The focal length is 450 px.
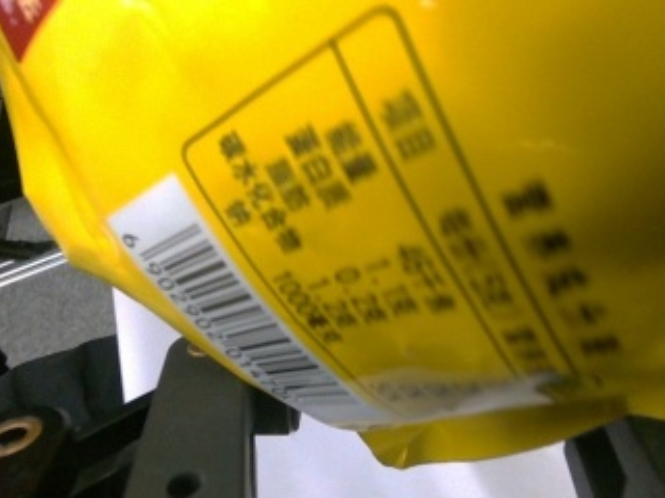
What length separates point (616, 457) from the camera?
6.4 cm

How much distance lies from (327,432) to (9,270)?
4.528 feet

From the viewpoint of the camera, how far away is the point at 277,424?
82 millimetres

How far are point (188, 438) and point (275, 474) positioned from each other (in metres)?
0.102

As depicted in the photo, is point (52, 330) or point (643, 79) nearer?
point (643, 79)

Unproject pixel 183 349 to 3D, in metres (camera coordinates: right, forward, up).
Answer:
(-0.026, 0.080, -0.018)

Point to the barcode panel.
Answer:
(248, 312)

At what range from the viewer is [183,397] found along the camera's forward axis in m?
0.069

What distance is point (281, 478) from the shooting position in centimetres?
14.9

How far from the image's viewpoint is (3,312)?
3.829 ft

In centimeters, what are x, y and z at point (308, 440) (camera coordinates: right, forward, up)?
(-0.8, 15.6, -6.6)

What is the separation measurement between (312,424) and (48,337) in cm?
117.3

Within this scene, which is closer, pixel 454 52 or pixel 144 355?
pixel 454 52

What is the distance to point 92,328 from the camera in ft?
3.632

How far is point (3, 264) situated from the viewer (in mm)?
1259

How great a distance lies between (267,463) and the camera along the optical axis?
0.502 ft

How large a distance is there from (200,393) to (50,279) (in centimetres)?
134.1

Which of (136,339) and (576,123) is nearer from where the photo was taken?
(576,123)
